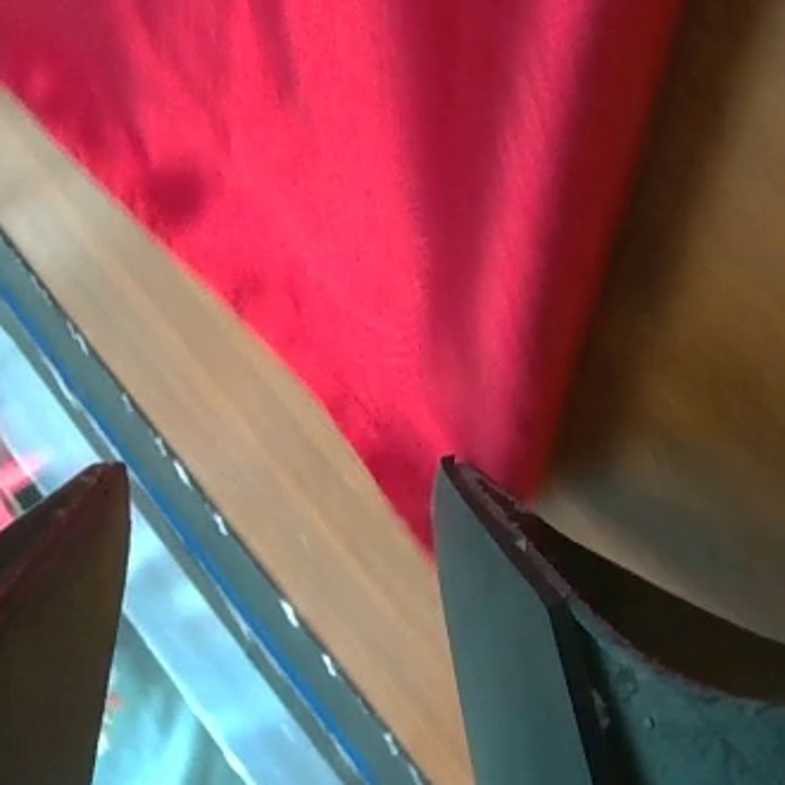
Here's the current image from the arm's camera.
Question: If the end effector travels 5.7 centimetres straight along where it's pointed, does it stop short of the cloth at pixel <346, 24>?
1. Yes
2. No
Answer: 2

